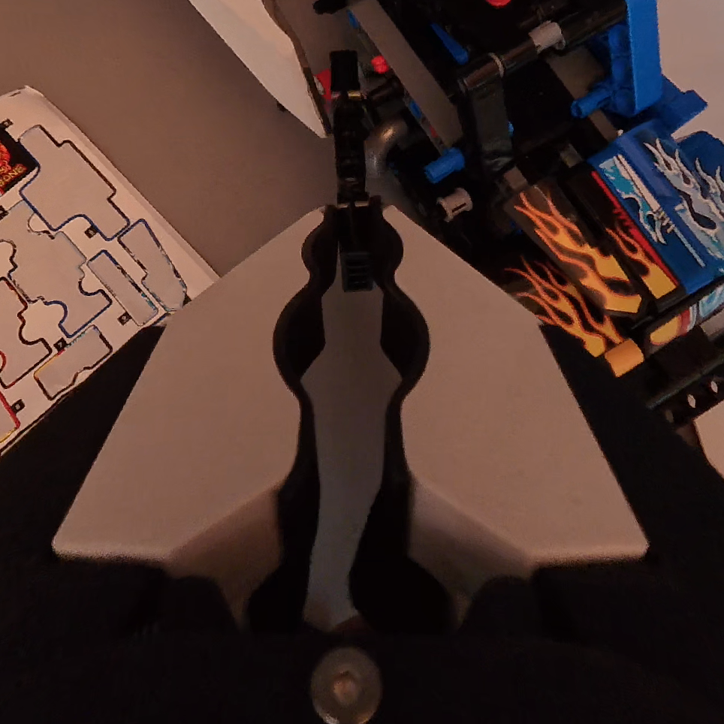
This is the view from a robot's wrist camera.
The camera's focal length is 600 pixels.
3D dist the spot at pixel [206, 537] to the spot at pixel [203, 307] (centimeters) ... 4.1
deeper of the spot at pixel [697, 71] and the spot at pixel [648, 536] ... spot at pixel [697, 71]
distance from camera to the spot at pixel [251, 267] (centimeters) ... 10.6
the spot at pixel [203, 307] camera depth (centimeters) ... 9.7
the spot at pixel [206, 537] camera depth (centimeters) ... 6.8
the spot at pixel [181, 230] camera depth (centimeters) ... 20.8
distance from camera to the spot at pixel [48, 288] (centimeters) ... 20.4
